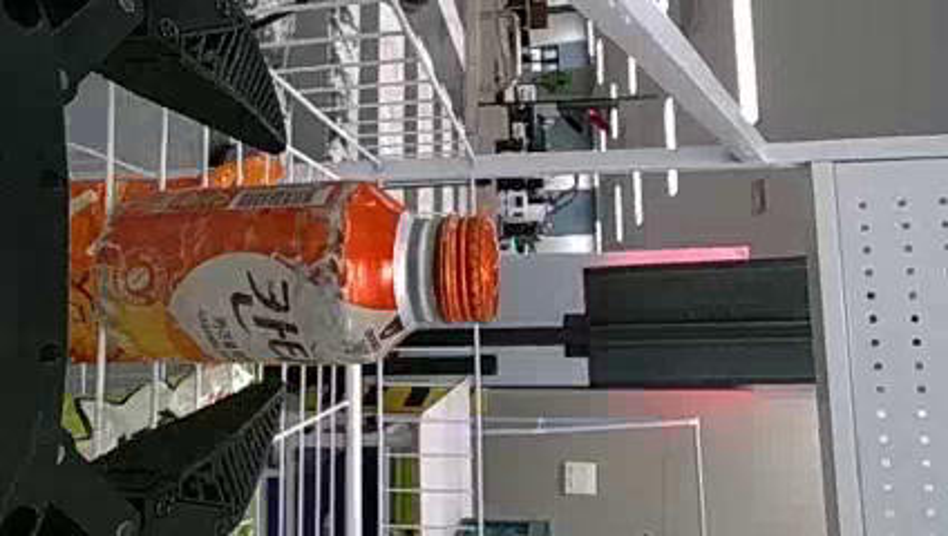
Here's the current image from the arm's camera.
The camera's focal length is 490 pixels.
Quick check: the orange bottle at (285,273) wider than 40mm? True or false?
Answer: true
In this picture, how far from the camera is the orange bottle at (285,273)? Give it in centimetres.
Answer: 14.4
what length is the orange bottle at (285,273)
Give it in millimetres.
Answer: 128
